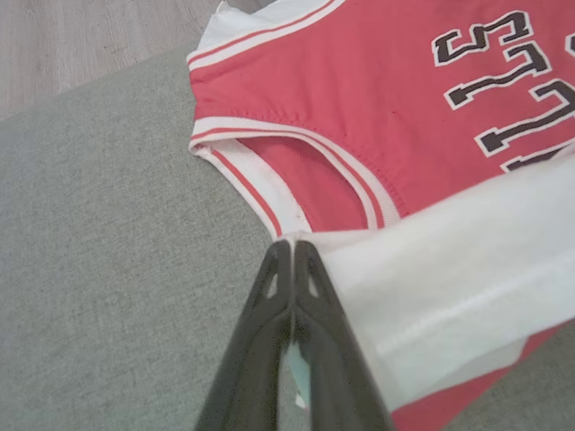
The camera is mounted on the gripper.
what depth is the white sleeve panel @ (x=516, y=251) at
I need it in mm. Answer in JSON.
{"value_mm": 112}
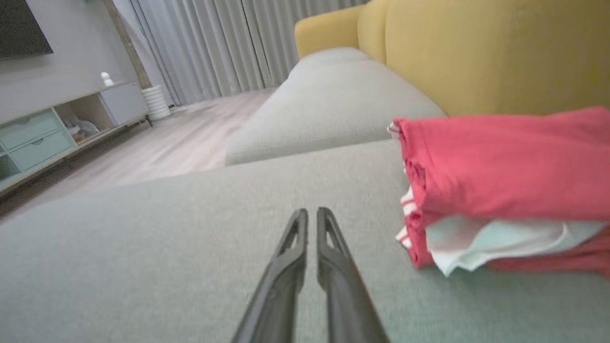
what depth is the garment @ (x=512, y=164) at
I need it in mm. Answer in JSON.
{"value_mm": 168}
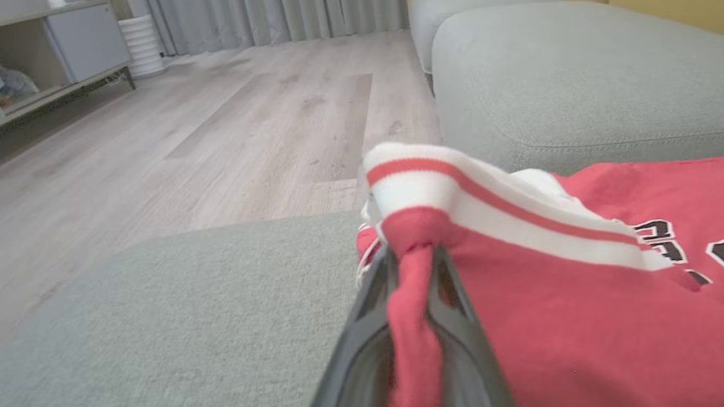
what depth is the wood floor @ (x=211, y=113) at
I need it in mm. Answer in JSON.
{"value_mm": 1944}
